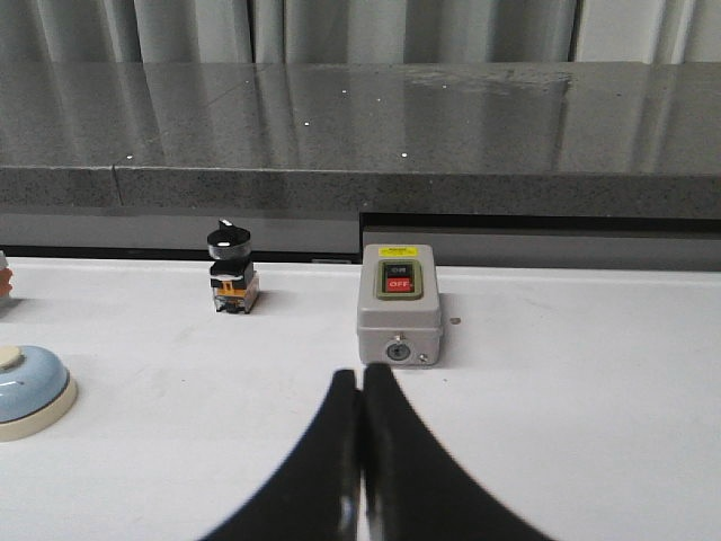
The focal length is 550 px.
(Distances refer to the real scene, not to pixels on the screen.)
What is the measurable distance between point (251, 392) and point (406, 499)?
0.33 m

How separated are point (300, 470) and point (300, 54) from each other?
1.08 meters

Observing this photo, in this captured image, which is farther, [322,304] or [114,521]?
[322,304]

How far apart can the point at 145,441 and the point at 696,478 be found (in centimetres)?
32.1

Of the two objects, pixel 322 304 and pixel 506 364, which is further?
pixel 322 304

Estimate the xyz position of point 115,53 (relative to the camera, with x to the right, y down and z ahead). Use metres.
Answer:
(-0.471, -0.397, 1.092)

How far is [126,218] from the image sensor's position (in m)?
0.54

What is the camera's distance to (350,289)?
1.641 feet

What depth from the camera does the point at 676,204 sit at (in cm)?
47.5

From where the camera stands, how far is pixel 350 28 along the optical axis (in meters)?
1.09

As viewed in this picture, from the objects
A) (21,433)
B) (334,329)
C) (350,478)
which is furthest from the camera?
(334,329)

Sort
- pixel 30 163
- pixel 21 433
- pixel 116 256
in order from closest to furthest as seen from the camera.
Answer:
pixel 21 433 < pixel 30 163 < pixel 116 256

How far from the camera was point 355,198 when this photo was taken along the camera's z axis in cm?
49.9

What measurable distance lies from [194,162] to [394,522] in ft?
1.61

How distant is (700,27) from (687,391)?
2.817 feet

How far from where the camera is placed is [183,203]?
0.52 meters

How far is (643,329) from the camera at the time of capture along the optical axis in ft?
1.44

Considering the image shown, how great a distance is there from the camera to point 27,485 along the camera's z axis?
1.031ft

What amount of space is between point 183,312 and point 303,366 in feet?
0.43

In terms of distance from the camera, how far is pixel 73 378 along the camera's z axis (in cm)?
39.7

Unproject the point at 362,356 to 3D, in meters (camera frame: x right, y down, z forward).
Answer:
(0.004, 0.072, 0.400)

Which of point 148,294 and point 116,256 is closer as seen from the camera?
point 148,294

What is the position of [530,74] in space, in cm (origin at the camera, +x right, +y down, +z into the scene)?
(27.9, -29.4, 89.9)
